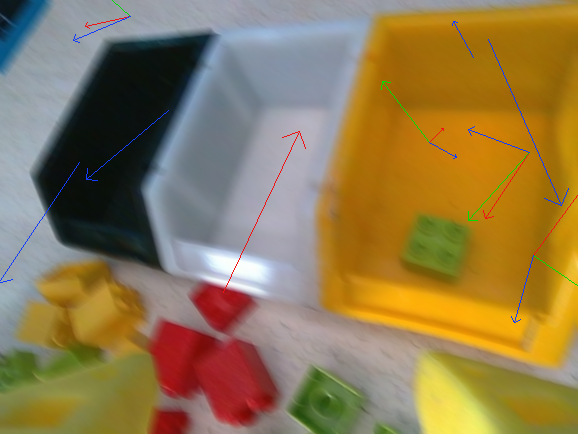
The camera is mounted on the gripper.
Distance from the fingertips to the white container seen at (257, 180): 24.4 cm.
